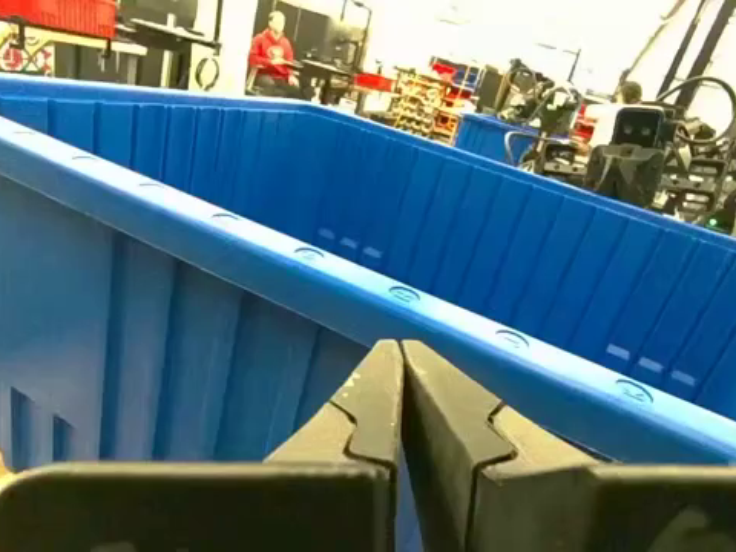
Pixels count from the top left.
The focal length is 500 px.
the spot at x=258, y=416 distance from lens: 193 millimeters
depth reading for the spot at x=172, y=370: 206 millimeters
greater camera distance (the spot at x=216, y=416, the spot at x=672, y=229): the spot at x=672, y=229
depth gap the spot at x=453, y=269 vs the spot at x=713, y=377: 111 millimeters
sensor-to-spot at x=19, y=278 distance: 233 millimeters
